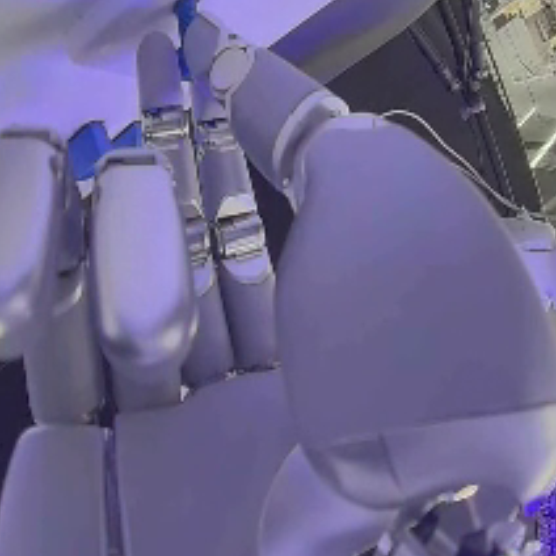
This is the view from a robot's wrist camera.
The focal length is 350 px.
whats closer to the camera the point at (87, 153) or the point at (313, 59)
the point at (87, 153)
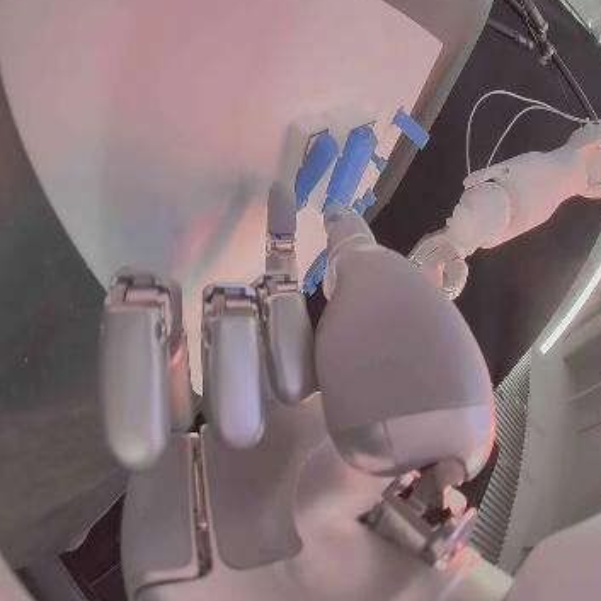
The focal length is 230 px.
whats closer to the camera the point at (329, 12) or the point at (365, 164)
the point at (329, 12)
